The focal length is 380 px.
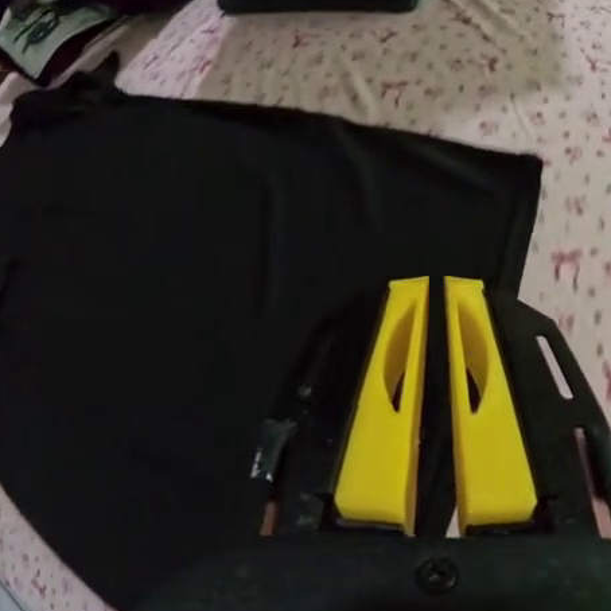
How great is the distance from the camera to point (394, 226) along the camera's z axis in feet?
0.829

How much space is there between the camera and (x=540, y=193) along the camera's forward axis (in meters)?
0.226

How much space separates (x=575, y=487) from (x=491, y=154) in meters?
0.260

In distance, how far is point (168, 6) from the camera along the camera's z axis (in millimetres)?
461

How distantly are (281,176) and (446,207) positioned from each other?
0.131m

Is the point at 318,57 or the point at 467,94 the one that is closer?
the point at 467,94

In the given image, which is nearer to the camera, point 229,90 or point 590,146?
point 590,146

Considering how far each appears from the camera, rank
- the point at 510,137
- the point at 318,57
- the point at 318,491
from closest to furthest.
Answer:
the point at 318,491
the point at 510,137
the point at 318,57

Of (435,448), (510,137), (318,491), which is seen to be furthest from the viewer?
(510,137)

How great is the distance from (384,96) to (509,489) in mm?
318

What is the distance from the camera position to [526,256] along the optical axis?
8.60 inches

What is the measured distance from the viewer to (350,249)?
0.258 m

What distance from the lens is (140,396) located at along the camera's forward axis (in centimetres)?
27.8

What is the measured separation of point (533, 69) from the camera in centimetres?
25.8

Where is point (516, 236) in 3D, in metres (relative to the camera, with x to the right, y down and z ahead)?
(0.140, -0.047, 0.223)

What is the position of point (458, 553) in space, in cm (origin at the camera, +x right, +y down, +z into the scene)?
(1.9, 3.7, 4.5)

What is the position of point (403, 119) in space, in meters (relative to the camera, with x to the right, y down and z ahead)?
(0.072, -0.152, 0.278)

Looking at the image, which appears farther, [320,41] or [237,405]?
[320,41]

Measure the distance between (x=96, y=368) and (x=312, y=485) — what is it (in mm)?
291

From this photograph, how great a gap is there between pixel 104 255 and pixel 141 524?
21.9 centimetres

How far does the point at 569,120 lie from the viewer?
23.4 cm

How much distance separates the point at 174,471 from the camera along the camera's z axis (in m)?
0.255

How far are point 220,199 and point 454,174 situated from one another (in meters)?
0.186
